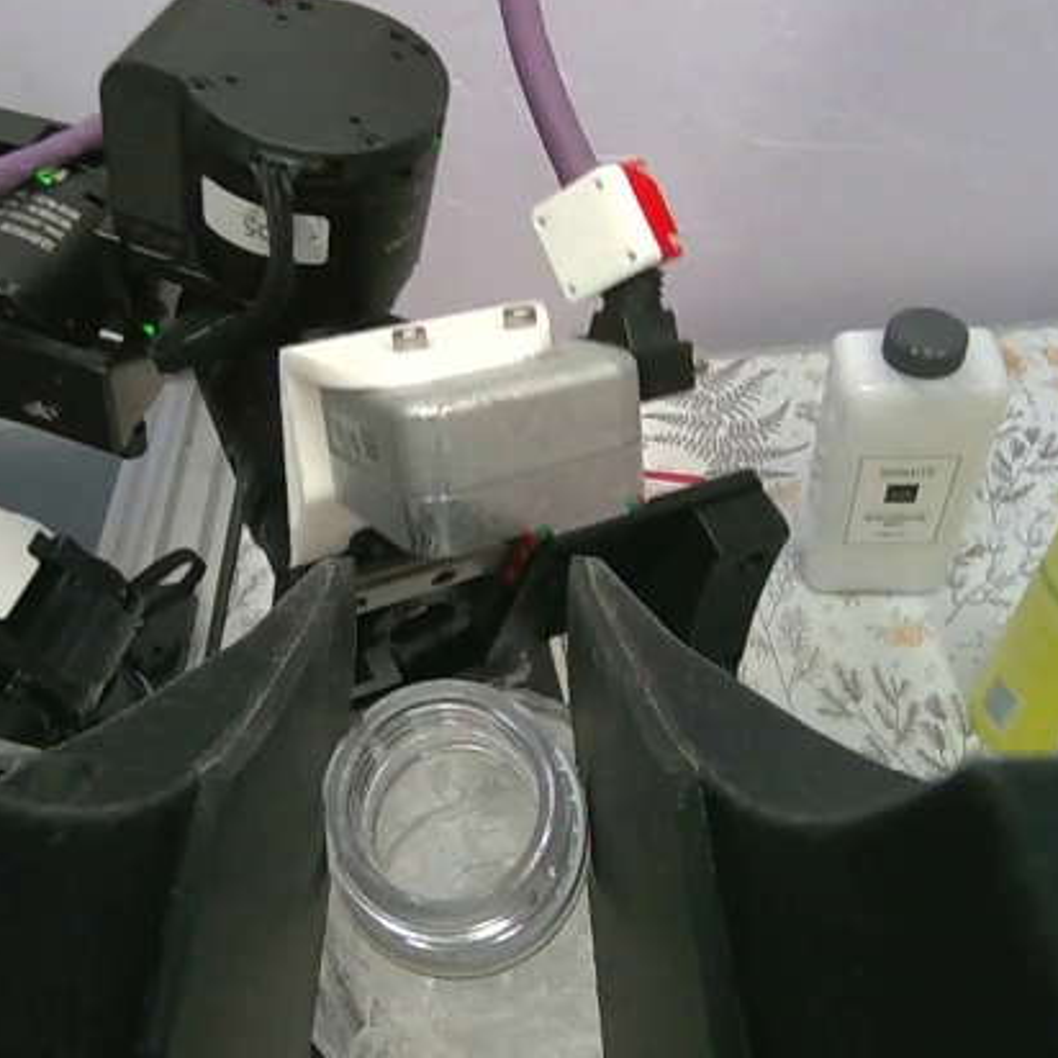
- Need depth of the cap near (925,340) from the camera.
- 44.9 cm
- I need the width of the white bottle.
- 7.8 cm
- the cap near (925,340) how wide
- 3.5 cm
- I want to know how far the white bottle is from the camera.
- 45.6 cm
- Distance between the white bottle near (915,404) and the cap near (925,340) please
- 2.9 cm
